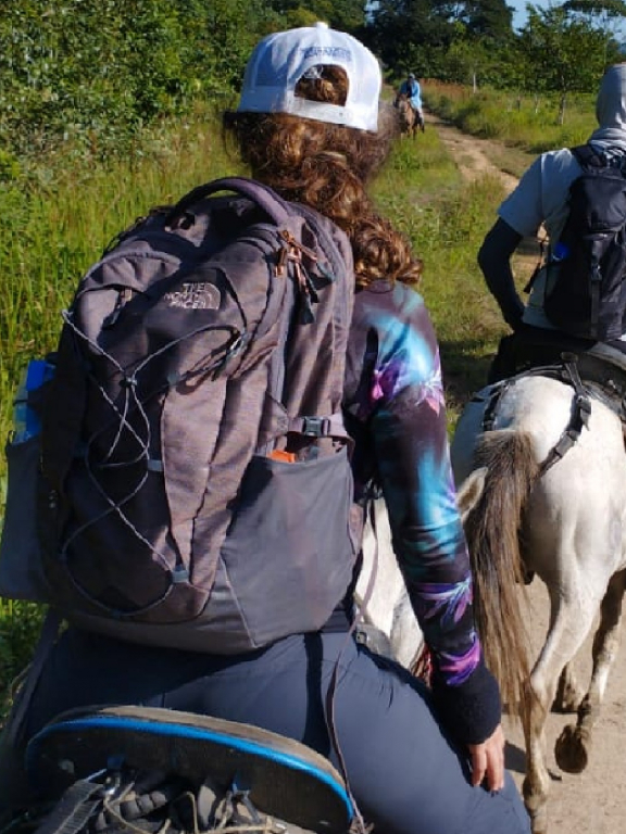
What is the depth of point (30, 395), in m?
1.556
